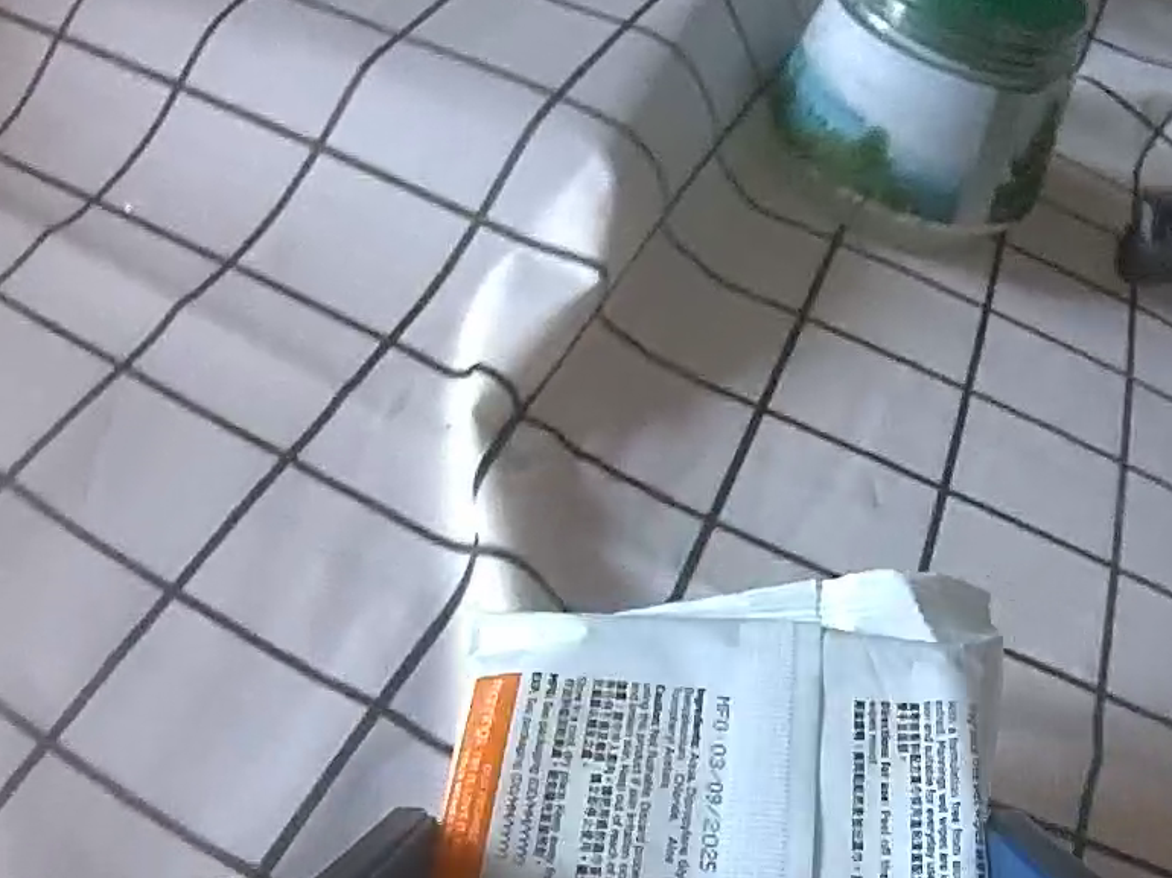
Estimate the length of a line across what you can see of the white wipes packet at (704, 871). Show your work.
Actual size ≈ 6.6 cm
Endpoints: (434, 877), (994, 865)
Size in pixels = sqrt((994 - 434)^2 + (877 - 865)^2) = 560 px
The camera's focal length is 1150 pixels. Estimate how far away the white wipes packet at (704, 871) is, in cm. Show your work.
Distance from the camera = focal length * actual size / size in pixels = 1150 * 6.6 / 560 = 13.6 cm
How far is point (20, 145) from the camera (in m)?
0.251
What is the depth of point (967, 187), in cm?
28.9
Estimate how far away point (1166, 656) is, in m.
0.252
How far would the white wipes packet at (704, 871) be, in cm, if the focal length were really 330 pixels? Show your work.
Distance from the camera = focal length * actual size / size in pixels = 330 * 6.6 / 560 = 3.9 cm
